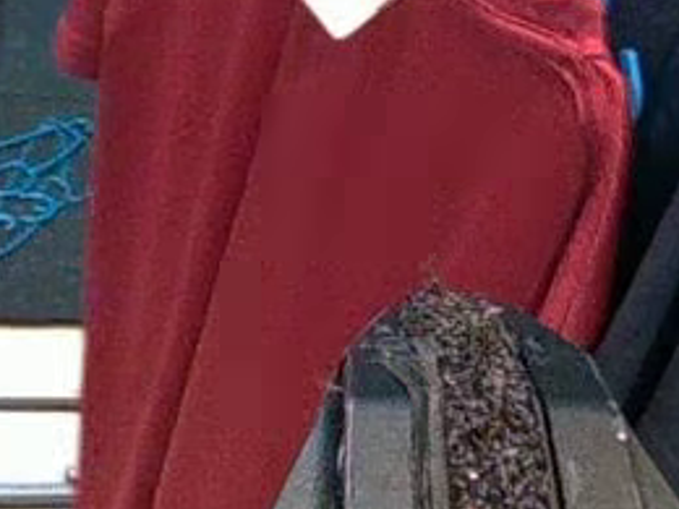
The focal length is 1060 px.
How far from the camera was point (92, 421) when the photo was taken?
28.54 inches

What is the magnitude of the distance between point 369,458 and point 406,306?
0.017m

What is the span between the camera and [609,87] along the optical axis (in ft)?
1.119

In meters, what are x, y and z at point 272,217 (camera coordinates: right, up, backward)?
(-0.031, 0.017, -0.490)

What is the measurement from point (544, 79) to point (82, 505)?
0.558 meters

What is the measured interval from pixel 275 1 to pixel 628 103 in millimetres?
179

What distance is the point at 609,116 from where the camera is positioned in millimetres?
343

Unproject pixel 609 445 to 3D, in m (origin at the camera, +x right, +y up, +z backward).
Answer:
(0.021, -0.014, -0.081)

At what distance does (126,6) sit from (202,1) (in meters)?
0.057

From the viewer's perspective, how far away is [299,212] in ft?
1.555

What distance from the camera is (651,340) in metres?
0.347

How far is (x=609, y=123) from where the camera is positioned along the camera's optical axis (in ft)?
1.126

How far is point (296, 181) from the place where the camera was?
46.8 centimetres

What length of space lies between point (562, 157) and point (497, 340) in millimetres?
279

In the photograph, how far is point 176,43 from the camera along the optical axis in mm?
535

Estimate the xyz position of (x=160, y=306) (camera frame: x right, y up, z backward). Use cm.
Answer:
(-10.2, -2.9, -61.2)

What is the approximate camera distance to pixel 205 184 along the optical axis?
1.754 feet

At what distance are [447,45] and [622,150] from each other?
0.079m
